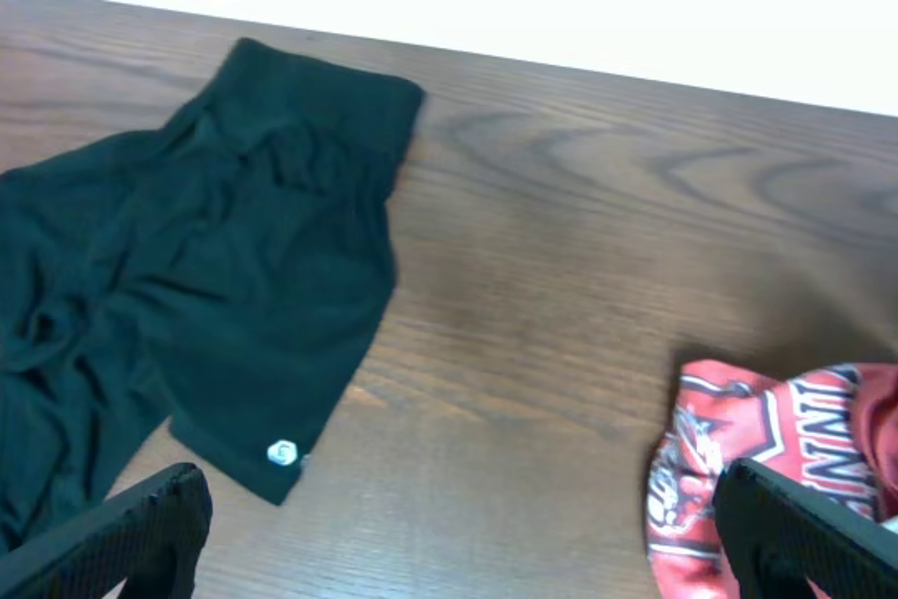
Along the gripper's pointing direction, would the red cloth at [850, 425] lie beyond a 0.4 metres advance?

no

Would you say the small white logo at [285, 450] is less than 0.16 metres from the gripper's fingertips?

no

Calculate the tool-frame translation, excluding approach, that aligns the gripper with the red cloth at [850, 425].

24.0 centimetres right and 14.4 centimetres down

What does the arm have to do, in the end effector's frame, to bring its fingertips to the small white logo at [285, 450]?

12.8 centimetres left, 19.3 centimetres down and 22.7 centimetres forward

